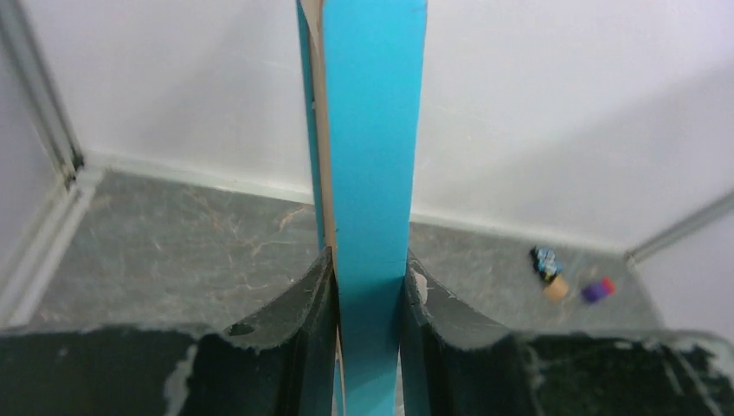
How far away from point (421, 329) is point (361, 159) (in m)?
0.040

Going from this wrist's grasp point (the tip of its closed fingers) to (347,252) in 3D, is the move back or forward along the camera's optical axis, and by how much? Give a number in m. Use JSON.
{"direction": "back", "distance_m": 0.047}

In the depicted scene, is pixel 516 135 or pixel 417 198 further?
pixel 417 198

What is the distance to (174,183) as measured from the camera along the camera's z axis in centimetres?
62.0

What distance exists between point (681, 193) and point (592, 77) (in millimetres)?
409

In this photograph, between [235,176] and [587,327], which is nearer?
[235,176]

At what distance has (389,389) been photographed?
13.5 cm

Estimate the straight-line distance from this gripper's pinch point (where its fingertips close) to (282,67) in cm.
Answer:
42.3

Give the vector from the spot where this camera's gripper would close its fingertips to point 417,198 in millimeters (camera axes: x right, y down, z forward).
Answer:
(89, -39, 578)

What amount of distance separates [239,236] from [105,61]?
295 mm

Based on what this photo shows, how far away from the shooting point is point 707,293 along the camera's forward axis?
76.4 cm

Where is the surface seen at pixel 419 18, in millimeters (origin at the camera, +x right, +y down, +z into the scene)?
(9, -36, 70)

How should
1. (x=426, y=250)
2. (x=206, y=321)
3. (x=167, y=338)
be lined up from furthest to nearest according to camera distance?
(x=426, y=250), (x=206, y=321), (x=167, y=338)

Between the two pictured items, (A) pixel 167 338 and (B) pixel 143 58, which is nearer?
(A) pixel 167 338

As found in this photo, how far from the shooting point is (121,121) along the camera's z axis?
1.832ft

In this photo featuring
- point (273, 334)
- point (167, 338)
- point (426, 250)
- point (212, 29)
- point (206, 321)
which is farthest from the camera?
point (426, 250)

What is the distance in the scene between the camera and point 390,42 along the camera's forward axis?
0.072 meters

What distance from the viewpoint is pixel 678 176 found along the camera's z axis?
0.702m

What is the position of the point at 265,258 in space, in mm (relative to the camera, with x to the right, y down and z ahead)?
(-170, 78, 590)

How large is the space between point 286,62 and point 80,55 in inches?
10.24

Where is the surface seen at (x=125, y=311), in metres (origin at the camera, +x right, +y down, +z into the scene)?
(-0.323, 0.134, 0.484)

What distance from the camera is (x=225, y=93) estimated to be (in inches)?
20.78

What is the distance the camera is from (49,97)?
50.8 centimetres

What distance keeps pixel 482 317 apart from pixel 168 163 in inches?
26.16

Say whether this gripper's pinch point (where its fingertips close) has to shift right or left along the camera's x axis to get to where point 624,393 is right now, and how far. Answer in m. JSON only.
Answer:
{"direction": "right", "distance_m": 0.023}

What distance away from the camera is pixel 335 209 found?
0.312ft

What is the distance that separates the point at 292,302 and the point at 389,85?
0.056m
